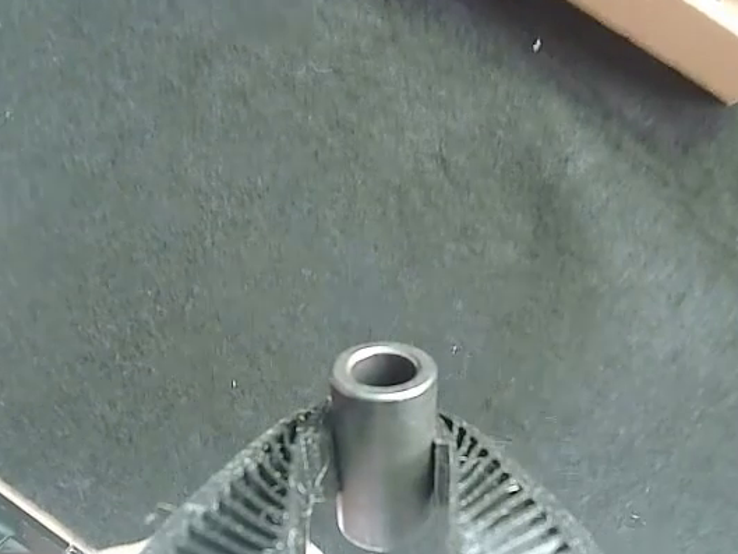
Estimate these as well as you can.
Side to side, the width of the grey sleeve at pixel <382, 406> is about 18 millimeters.
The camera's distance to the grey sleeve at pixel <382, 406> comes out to 107 millimeters.
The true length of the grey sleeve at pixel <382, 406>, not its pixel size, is 43 millimeters.
